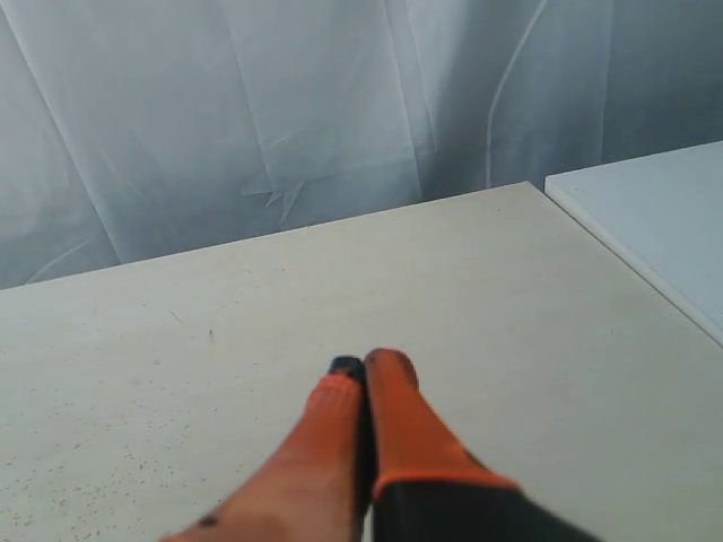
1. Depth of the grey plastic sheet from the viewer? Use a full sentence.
The camera is separated from the grey plastic sheet by 76.0 centimeters.
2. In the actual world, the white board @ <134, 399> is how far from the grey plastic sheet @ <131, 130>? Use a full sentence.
Going straight from the white board @ <134, 399> to the grey plastic sheet @ <131, 130> covers 39.9 centimeters.
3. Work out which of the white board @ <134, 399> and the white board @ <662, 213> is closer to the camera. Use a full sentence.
When the white board @ <134, 399> and the white board @ <662, 213> are compared by distance to the camera, the closer is the white board @ <134, 399>.
